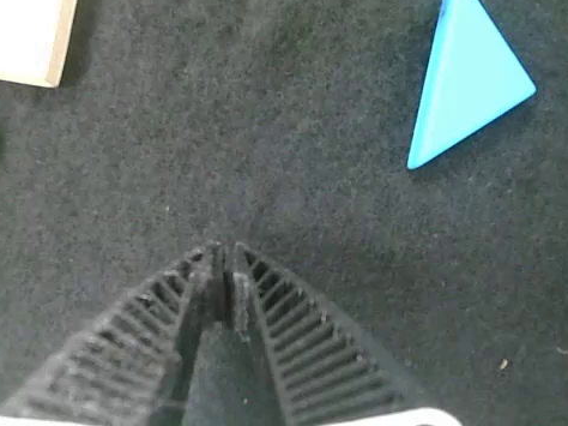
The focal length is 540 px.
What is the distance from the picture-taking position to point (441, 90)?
0.138 m

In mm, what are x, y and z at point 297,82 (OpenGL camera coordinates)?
(4, 34, -141)

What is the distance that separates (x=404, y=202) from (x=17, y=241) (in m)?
0.101

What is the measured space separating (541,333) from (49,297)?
0.418ft

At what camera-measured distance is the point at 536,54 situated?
5.57 inches

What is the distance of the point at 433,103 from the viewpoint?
0.138m

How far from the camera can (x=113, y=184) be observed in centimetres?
14.0

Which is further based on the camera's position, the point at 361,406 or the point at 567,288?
the point at 567,288

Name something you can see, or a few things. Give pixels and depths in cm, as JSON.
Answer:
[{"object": "light blue triangle", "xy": [467, 76], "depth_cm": 13.8}]

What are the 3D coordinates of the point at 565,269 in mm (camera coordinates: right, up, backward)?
(72, -14, -145)

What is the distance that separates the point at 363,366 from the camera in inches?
3.68

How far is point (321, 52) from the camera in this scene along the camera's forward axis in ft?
0.463

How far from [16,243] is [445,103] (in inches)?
4.56

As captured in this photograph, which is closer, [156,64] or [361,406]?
[361,406]

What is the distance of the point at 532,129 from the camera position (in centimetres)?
14.3

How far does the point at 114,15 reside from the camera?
0.483 feet

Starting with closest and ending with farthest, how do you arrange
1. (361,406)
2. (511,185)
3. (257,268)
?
(361,406) → (257,268) → (511,185)
